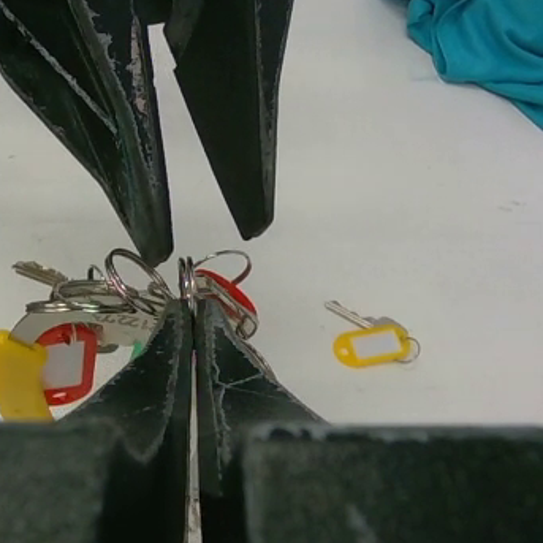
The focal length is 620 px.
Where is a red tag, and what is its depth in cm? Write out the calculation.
Position in the image: (72, 342)
Endpoints: (45, 367), (94, 360)
Apparent span = sqrt((94 - 45)**2 + (367 - 360)**2) = 49 px
Actual span ~ 1.5 cm
Depth = focal length * actual span / apparent span = 620 * 1.5 / 49 = 19.0 cm
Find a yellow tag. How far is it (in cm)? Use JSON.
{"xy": [16, 364], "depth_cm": 17.9}
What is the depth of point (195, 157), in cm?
44.6
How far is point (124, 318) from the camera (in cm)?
16.2
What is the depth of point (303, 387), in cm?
34.5
